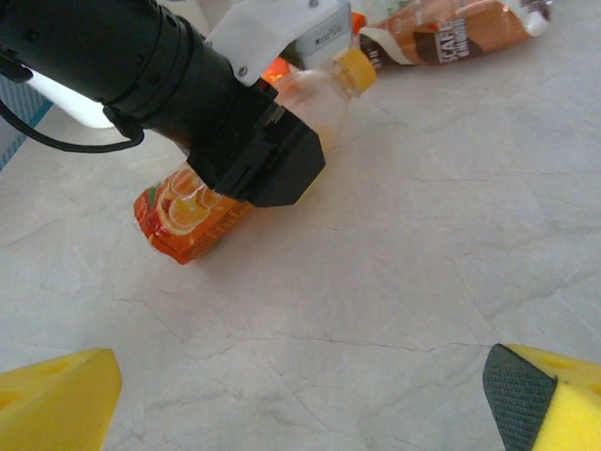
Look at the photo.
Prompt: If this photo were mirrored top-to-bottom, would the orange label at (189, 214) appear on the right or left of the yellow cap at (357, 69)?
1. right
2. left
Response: 2.

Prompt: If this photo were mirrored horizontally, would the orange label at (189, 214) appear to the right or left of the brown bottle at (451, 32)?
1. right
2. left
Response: 1.

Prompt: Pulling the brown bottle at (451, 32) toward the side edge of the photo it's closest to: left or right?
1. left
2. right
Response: 2.

